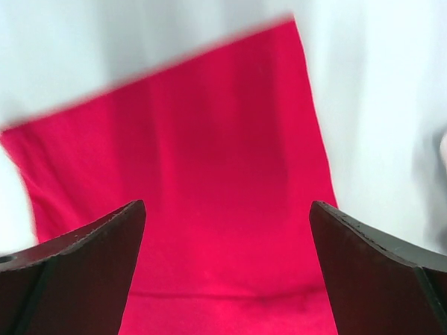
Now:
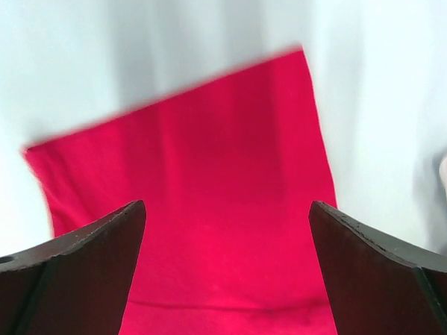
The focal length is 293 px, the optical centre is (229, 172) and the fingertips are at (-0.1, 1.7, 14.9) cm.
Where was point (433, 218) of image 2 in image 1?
[433, 200]
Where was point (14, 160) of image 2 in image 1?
out of view
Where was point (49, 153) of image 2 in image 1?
[25, 135]
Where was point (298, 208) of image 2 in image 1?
[297, 200]
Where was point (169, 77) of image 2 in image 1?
[160, 49]
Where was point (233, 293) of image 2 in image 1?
[226, 281]
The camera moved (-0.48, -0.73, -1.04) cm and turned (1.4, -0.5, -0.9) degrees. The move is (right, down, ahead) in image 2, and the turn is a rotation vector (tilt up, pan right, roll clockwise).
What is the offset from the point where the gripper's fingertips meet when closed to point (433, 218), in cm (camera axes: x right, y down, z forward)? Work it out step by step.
Same point in image 1: (433, 200)
Lens distortion: small
Corrected for the turn = (433, 200) rotated by (-1.4, 0.5, 0.9) degrees = (437, 211)
Parallax in y = 211 - 218 = -7 px, too small to triangulate
Estimated depth ~ 20.4 cm
Right of the camera ~ 14.4 cm
Down from the camera ~ 3.3 cm
Offset = (right, down, depth) - fingertips = (14.4, 3.3, 20.4) - (-0.1, 1.7, 14.9) = (14.5, 1.6, 5.5) cm
Between the fingers? no
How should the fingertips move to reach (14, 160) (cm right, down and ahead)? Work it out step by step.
Same point in image 1: out of view, so can't triangulate
Estimated depth ~ 18.6 cm
Right of the camera ~ -13.9 cm
Down from the camera ~ -0.8 cm
Offset = (right, down, depth) - fingertips = (-13.9, -0.8, 18.6) - (-0.1, 1.7, 14.9) = (-13.8, -2.5, 3.7) cm
Between the fingers? no
